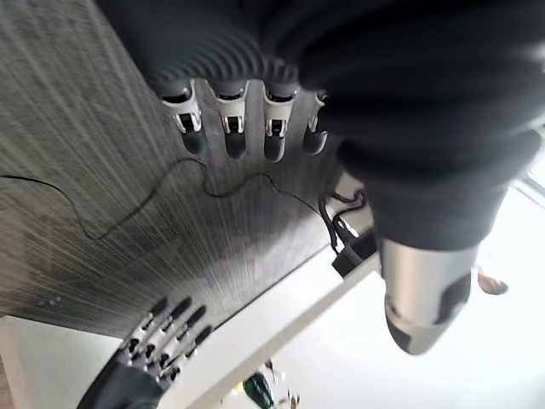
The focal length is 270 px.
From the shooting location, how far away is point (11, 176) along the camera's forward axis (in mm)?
661

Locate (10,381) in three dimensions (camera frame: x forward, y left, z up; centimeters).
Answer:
(80.8, 84.1, -51.0)

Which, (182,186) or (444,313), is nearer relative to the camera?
(444,313)

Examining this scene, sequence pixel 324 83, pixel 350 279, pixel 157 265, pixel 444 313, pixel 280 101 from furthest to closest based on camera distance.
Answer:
pixel 157 265 > pixel 350 279 > pixel 280 101 > pixel 444 313 > pixel 324 83

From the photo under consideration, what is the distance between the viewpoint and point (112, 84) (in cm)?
65.7

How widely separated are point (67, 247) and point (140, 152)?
44.7 centimetres

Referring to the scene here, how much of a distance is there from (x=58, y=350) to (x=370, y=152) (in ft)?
4.978

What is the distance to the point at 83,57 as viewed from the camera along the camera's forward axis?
22.69 inches

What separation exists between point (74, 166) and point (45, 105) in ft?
0.635

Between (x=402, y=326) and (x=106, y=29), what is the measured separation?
2.530 feet

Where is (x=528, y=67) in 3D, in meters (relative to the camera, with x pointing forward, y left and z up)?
(0.043, -0.041, 0.025)

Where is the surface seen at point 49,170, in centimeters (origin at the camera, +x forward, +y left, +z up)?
(71.4, 61.7, 13.2)

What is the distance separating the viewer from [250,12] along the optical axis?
0.198 feet

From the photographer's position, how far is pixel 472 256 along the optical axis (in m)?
0.070

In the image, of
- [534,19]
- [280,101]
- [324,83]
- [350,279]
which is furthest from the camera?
[350,279]

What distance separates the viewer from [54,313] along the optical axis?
3.687 feet

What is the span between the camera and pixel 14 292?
35.58 inches

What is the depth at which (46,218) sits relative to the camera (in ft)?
2.648

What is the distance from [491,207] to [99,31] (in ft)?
2.528

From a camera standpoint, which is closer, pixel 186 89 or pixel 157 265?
pixel 186 89

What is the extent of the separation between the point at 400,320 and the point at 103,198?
1022 mm

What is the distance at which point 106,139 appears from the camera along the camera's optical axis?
0.750 m

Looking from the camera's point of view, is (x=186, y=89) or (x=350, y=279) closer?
(x=186, y=89)
